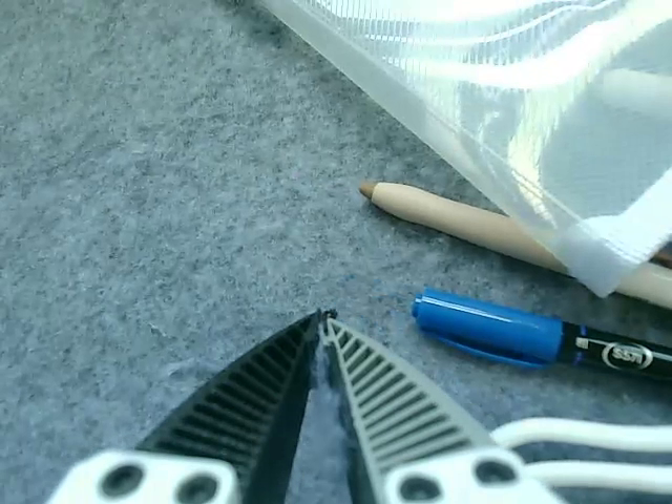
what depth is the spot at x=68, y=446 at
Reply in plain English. Close to 169 millimeters.
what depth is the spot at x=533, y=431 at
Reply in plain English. Roughly 130 millimeters from the viewpoint.
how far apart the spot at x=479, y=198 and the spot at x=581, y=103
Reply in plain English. The distance is about 44 millimeters.
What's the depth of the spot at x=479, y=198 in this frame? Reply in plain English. It's roughly 156 millimeters from the lens.
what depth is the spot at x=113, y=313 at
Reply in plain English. I'd say 178 millimeters.
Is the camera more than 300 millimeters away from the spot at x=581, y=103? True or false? False.
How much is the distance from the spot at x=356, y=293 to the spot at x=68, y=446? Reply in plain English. About 117 millimeters, straight-line.
